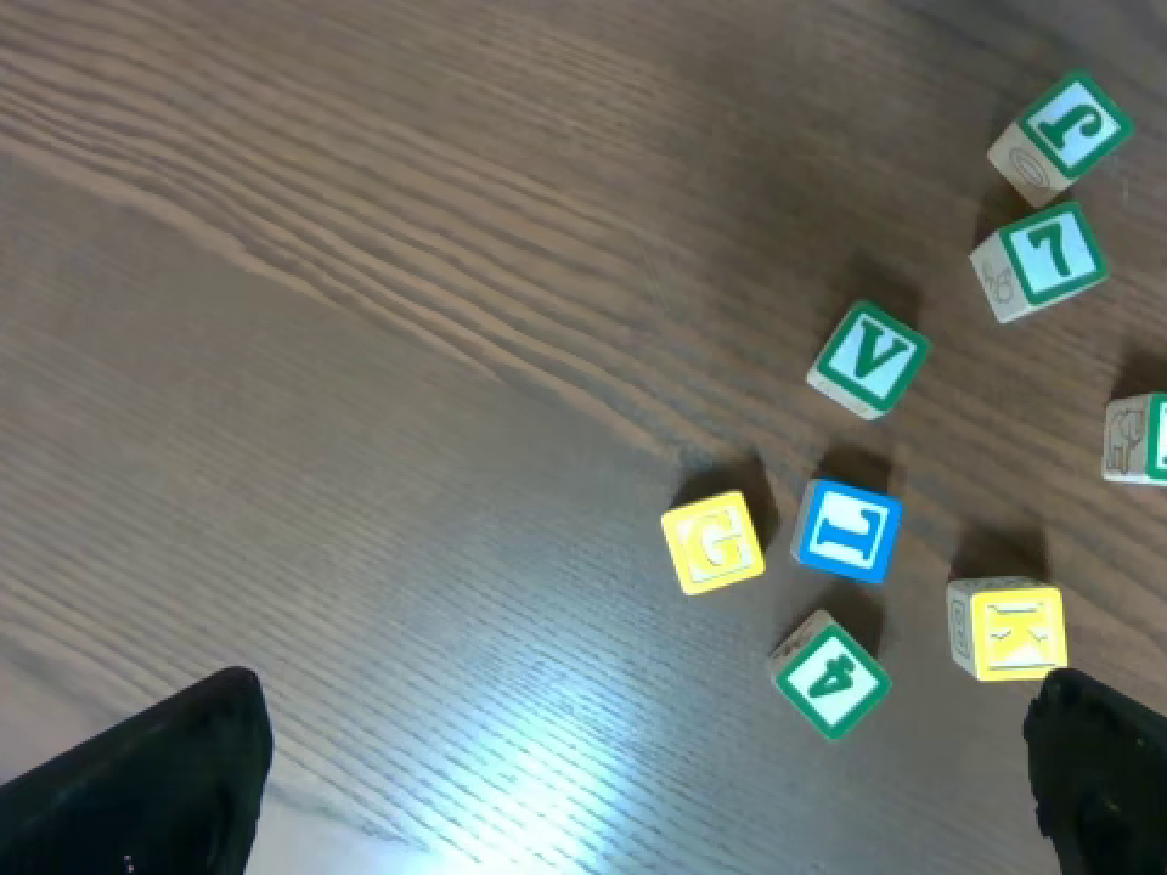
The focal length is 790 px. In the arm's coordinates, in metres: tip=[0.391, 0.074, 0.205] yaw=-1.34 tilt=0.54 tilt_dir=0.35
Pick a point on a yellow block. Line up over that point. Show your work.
Yellow block: at (708, 526)
Going straight down, the gripper lands at: (672, 575)
Offset right in the image ≈ 0.012 m
Offset up in the image ≈ 0.018 m
Image right, in the arm's axes = (cos(yaw), sin(yaw)) = (cos(-1.34), sin(-1.34)) = (0.229, -0.973)
Image up, in the arm's axes = (-sin(yaw), cos(yaw)) = (0.973, 0.229)
Move = offset right × image right + offset up × image up = 0.012 × (0.229, -0.973) + 0.018 × (0.973, 0.229) = (0.020, -0.008) m
Goal = tip + move = (0.391, 0.074) + (0.020, -0.008) = (0.411, 0.066) m
Length of the move = √(0.020² + (-0.008)²) = 0.022 m
Already lined up (within 0.02 m)? 0.022 ≥ 0.02, so no
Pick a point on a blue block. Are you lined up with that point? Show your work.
Blue block: at (847, 526)
Going straight down, the gripper lands at: (672, 575)
Offset right in the image ≈ 0.061 m
Offset up in the image ≈ 0.019 m
Image right, in the arm's axes = (cos(yaw), sin(yaw)) = (cos(-1.34), sin(-1.34)) = (0.229, -0.973)
Image up, in the arm's axes = (-sin(yaw), cos(yaw)) = (0.973, 0.229)
Move = offset right × image right + offset up × image up = 0.061 × (0.229, -0.973) + 0.019 × (0.973, 0.229) = (0.032, -0.055) m
Goal = tip + move = (0.391, 0.074) + (0.032, -0.055) = (0.423, 0.019) m
Length of the move = √(0.032² + (-0.055)²) = 0.064 m
Lined up (within 0.02 m)? 0.064 ≥ 0.02, so no
